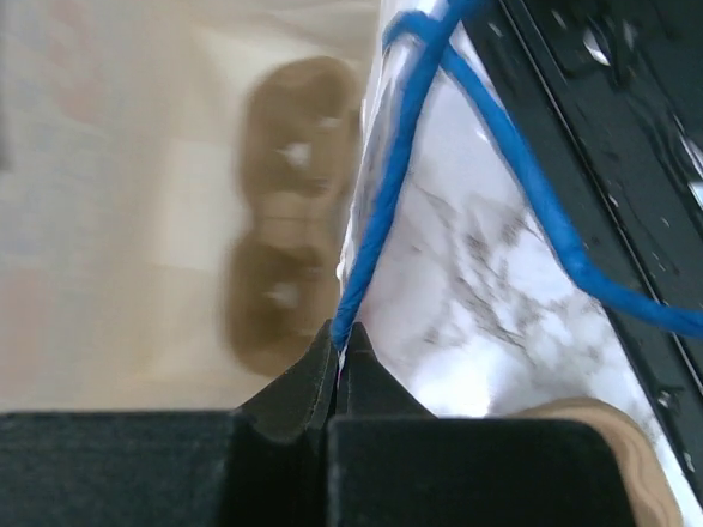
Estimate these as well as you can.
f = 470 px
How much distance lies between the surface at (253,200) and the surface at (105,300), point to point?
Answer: 3.3 inches.
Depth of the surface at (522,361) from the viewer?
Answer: 13.9 inches.
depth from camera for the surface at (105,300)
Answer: 8.6 inches.
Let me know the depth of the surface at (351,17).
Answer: 8.4 inches.
